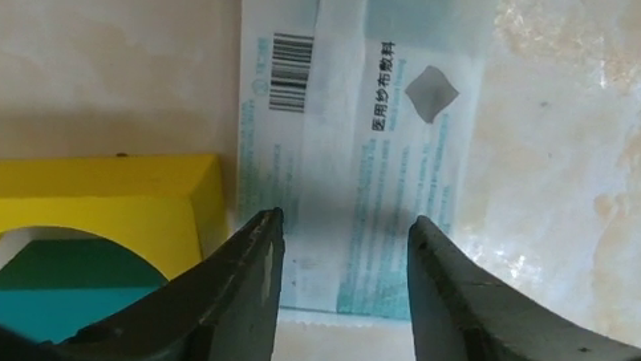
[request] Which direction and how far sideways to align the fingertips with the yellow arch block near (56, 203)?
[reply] Left 0.066 m.
